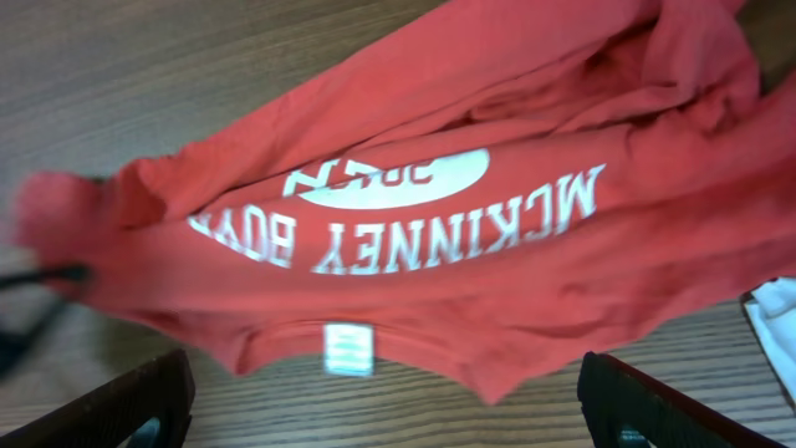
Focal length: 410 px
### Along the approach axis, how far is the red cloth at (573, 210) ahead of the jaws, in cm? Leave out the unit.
17

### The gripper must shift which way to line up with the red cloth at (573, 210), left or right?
right

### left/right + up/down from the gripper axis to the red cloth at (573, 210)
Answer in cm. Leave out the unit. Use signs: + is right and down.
12, 3

